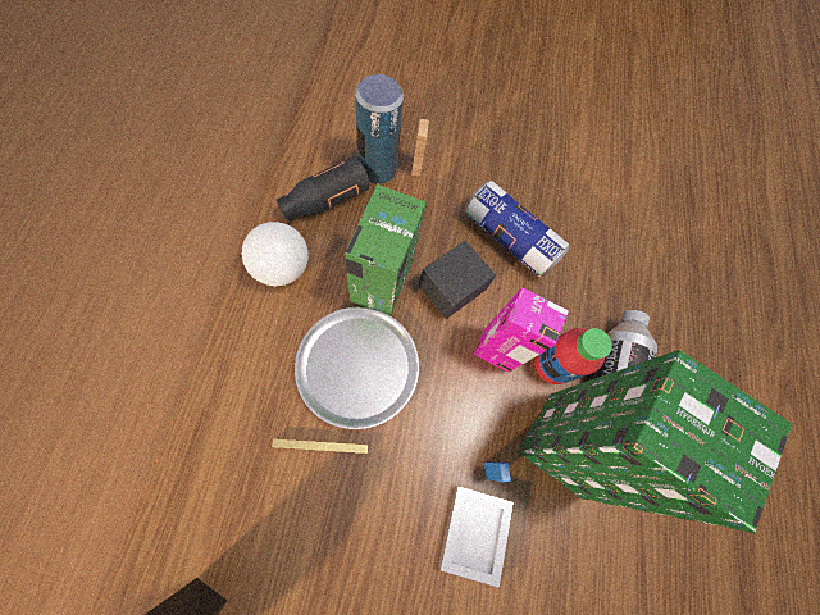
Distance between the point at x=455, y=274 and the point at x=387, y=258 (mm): 118 mm
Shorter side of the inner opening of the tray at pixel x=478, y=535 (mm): 42 mm
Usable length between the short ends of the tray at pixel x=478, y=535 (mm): 61 mm
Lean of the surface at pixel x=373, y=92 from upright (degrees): 90°
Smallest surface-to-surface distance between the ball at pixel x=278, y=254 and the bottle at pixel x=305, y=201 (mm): 19 mm
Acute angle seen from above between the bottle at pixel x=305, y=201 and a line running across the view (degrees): 33°
